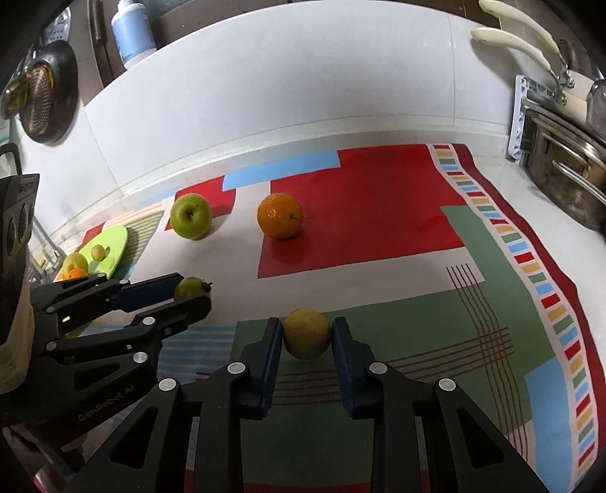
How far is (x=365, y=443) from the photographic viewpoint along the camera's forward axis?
0.299 feet

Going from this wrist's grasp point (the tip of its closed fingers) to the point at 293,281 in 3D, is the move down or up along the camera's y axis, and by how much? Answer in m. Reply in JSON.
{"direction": "up", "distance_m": 0.021}

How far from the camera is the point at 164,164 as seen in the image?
1.005 ft

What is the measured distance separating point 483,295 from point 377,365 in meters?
0.12

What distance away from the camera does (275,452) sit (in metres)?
0.09

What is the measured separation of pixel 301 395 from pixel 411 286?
10.2 centimetres

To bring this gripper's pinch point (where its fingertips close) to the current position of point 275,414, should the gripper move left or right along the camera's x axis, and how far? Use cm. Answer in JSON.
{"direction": "left", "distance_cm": 1.8}

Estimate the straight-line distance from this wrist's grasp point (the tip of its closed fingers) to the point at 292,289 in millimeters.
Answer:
46

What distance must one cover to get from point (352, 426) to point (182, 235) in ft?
0.76

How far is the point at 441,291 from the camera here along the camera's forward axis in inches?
5.66

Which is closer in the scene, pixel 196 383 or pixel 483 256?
pixel 196 383

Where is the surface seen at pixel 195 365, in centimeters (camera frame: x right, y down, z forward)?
(-7.7, 7.3, 13.8)

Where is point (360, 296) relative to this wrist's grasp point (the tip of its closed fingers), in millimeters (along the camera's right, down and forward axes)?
(36, -12, 26)

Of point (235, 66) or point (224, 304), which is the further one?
point (235, 66)

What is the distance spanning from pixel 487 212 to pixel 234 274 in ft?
0.85

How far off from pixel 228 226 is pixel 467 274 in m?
0.23

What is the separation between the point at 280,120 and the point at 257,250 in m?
0.20

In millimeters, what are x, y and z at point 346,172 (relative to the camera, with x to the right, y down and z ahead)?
(47, -103, 258)

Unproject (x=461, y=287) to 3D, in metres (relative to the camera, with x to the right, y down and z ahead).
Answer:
(0.113, 0.019, 0.142)

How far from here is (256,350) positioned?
89 mm

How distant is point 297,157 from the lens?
294 millimetres

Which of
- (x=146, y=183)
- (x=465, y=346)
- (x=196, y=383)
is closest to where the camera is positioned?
(x=196, y=383)

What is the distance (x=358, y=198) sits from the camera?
9.00 inches

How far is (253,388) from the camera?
0.225 ft

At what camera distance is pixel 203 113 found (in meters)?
0.26

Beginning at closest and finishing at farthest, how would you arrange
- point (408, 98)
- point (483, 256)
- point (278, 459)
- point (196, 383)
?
point (196, 383), point (278, 459), point (483, 256), point (408, 98)

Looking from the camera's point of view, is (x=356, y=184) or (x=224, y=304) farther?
(x=356, y=184)
